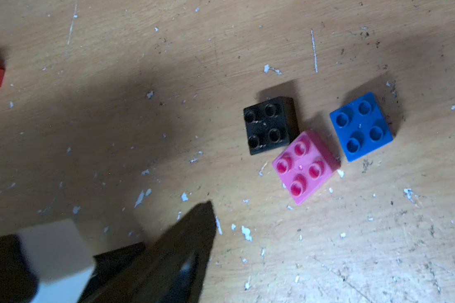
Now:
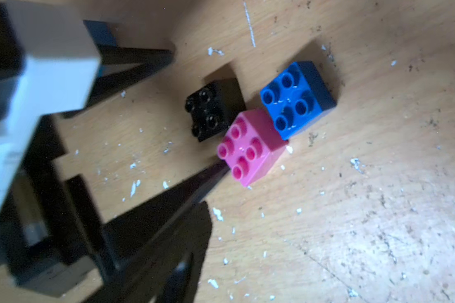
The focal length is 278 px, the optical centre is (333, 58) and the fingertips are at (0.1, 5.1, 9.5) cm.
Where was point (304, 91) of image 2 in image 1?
[377, 120]
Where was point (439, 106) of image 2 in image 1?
out of view
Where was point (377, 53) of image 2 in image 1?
[439, 97]
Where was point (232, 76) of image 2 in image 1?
[289, 96]
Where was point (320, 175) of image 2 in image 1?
[370, 201]
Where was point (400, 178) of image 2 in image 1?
[451, 211]
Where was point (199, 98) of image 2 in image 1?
[261, 111]
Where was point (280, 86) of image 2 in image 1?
[355, 112]
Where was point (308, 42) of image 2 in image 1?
[373, 77]
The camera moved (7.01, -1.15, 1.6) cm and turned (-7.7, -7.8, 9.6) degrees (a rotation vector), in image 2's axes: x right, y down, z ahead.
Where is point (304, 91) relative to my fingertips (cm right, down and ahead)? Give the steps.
Same point in image 1: (377, 120)
Lens distortion: small
With the camera's turn undone = (377, 120) rotated by (7.7, 7.8, -9.6) degrees = (422, 72)
Parallax in x = 422 − 304 = 118 px
Pixels from centre = 422 − 333 = 89 px
Depth = (focal length × move right − pixels from centre × move ahead) ÷ parallax = (278 × 7.01 − 89 × 1.6) ÷ 118 = (1948.78 − 142.4) ÷ 118 = 1806.38 ÷ 118 = 15.3 cm
Right of the camera = (x − centre x) × depth ÷ focal length = (304 − 333) × 15.3 ÷ 278 = -1.6 cm
Down from the camera = (y − centre y) × depth ÷ focal length = (91 − 58) × 15.3 ÷ 278 = 1.8 cm
From the fingertips = (right, down, depth) − fingertips = (-1.6, 1.8, 15.3) − (0.1, 5.1, 9.5) = (-1.7, -3.3, 5.8) cm
Would the fingertips close on that exact spot? no
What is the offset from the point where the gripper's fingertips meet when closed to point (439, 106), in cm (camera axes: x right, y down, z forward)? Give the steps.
Same point in image 1: out of view, so can't triangulate
Estimated depth ≈ 14.2 cm
Right of the camera ≈ 5.4 cm
Down from the camera ≈ 2.3 cm
From the fingertips = (right, down, depth) − fingertips = (5.4, 2.3, 14.2) − (0.1, 5.1, 9.5) = (5.3, -2.8, 4.7) cm
Would the fingertips close on that exact spot? no
